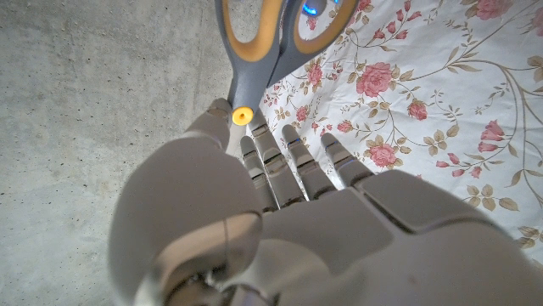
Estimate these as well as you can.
Operator: distance from camera to the yellow pivot at (243,115)?
A) 6.1 centimeters
B) 13.1 centimeters
Robot: B
Operator: Distance of point (489,66) from the lens?
A) 35.7 centimeters
B) 16.4 centimeters
C) 77.6 centimeters
D) 7.5 centimeters
Robot: A
Operator: Measured from the camera, is point (116,115) farther than point (349,99)?
A) Yes
B) No
Robot: A
Operator: Quick one: depth of point (178,101)?
A) 37.0 centimeters
B) 75.9 centimeters
Robot: B
